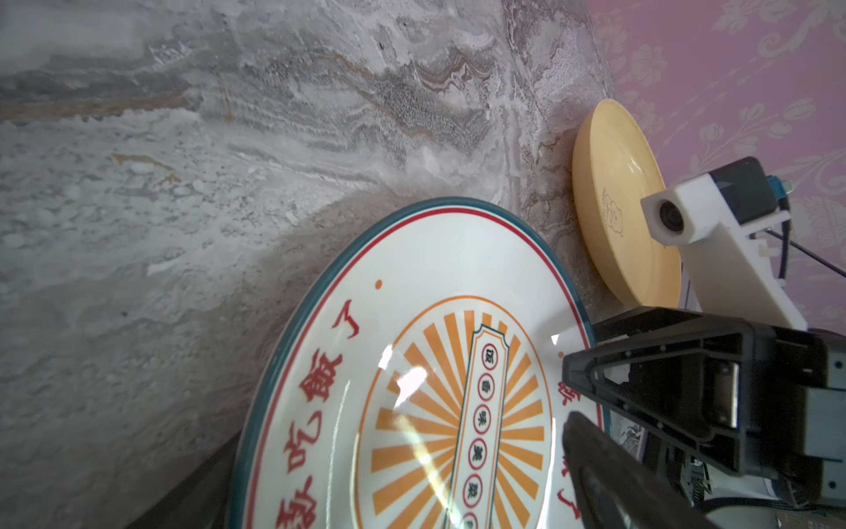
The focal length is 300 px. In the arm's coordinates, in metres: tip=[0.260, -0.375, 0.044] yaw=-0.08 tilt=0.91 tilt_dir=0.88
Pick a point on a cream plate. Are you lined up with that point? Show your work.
Cream plate: pixel (412, 404)
Going straight down, the gripper lands at: (380, 416)
Gap right in the image ≈ 0.016 m
Gap up in the image ≈ 0.001 m
Image right, in the arm's axes = (cos(yaw), sin(yaw)) = (cos(-0.08), sin(-0.08)) = (0.997, -0.080)
Image up, in the arm's axes = (-sin(yaw), cos(yaw)) = (0.080, 0.997)
Move = gap right × image right + gap up × image up = 0.016 × (0.997, -0.080) + 0.001 × (0.080, 0.997) = (0.016, 0.000) m
New position = tip + move = (0.260, -0.375) + (0.016, 0.000) = (0.276, -0.375) m
Length of the move = √(0.016² + 0.000²) = 0.016 m
Lined up (within 0.02 m)? 0.016 < 0.02, so yes
